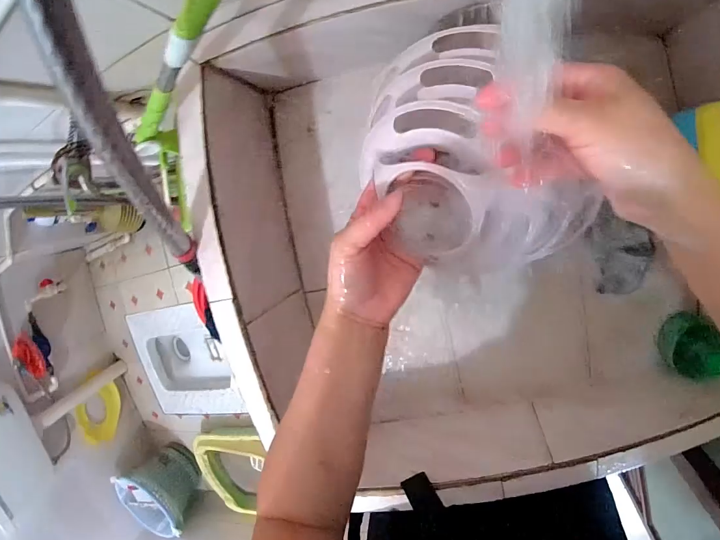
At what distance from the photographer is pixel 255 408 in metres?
0.445

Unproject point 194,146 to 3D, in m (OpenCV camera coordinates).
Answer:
(-0.192, -0.128, 0.403)

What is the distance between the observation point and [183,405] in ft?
4.377

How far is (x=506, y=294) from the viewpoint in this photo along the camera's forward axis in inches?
20.60

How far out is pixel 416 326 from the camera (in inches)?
22.17

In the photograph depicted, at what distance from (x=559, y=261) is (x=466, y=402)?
254mm

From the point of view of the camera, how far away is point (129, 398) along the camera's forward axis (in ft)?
4.627

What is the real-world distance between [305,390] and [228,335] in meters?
0.174

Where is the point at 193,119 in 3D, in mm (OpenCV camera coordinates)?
(-197, -158, 400)

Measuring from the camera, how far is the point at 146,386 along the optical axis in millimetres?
1381

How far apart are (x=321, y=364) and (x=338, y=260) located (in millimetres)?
80

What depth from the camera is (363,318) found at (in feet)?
1.003

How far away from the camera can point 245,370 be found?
439 mm

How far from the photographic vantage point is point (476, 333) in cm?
54.4

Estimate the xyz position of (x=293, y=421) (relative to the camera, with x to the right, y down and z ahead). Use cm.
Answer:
(-5.8, 11.6, 29.7)
